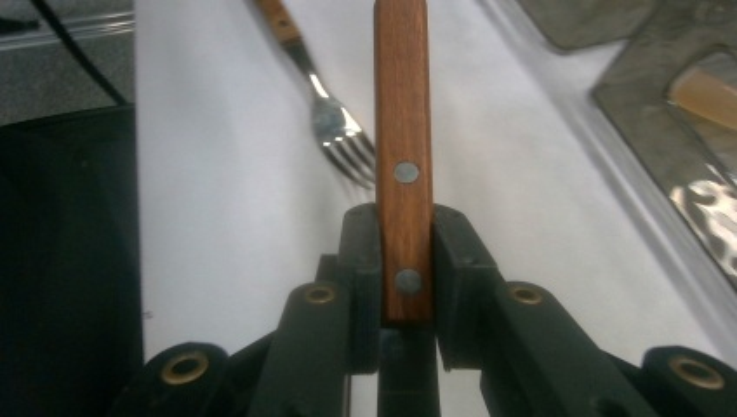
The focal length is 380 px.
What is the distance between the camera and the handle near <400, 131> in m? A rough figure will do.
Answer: Approx. 0.08 meters.
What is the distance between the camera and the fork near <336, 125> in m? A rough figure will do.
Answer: Approx. 0.19 meters.
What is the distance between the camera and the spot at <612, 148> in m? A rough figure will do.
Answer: Approx. 0.20 meters.
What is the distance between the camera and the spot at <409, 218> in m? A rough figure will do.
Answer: Approx. 0.08 meters.
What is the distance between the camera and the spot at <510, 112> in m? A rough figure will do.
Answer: Approx. 0.21 meters.
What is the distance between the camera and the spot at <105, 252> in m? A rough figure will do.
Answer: Approx. 0.19 meters.
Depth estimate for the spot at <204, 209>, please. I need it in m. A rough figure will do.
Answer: Approx. 0.17 meters.
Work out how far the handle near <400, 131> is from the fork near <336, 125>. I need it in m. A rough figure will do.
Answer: Approx. 0.11 meters.
